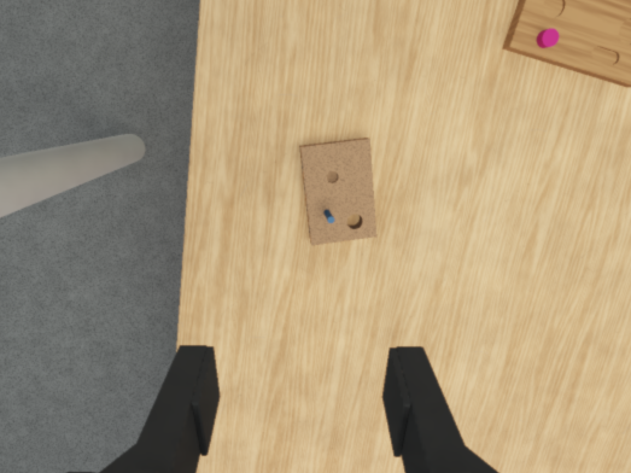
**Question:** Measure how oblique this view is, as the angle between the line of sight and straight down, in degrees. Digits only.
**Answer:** 20

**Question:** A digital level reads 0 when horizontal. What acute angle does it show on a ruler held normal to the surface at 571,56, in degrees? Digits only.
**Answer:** 90

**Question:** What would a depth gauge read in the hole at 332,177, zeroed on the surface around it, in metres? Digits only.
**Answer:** 0.007

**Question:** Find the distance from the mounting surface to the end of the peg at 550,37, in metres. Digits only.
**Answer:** 0.010

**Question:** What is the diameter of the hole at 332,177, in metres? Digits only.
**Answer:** 0.014

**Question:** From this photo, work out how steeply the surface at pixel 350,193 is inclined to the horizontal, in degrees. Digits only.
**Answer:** 0

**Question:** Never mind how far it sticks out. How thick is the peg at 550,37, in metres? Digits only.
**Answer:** 0.020

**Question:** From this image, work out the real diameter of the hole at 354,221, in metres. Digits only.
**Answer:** 0.019

